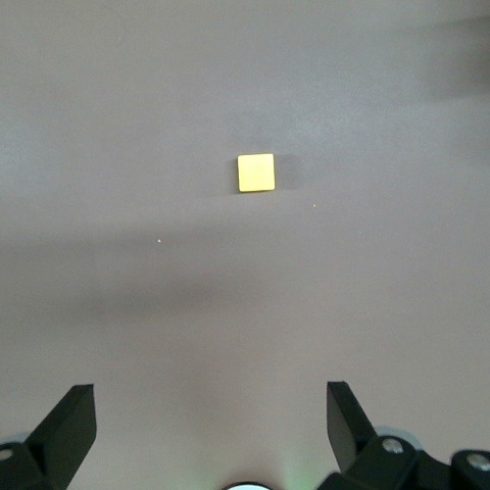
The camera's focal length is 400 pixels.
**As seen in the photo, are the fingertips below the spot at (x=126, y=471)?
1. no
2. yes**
1.

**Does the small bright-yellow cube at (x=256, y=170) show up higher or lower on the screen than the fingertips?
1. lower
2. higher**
2.

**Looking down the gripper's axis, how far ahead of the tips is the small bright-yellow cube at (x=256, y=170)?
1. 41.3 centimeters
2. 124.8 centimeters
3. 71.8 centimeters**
1.

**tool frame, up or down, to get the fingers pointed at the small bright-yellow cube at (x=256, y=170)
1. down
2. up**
2.

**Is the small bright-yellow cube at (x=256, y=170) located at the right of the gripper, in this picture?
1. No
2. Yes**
2.

